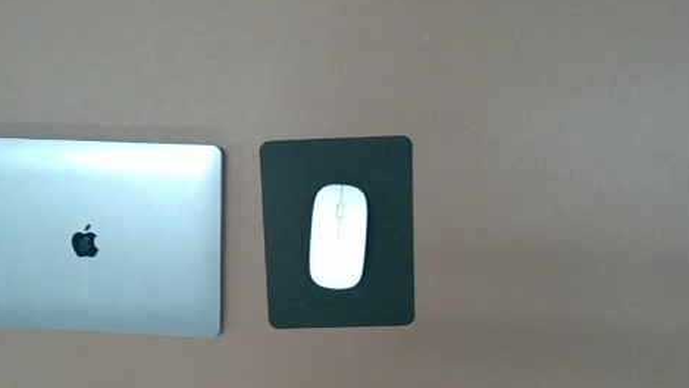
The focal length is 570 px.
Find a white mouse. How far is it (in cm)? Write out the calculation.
Pixel: (341, 207)
Edge pixels: (334, 289), (342, 185)
Apparent span = √((342 − 334)² + (289 − 185)²) = 104 px
Actual span ≈ 11.2 cm
Depth = focal length × actual span ÷ apparent span = 570 × 11.2 ÷ 104 = 61.4 cm
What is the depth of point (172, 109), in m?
0.611
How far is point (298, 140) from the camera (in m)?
0.613
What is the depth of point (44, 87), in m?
0.610
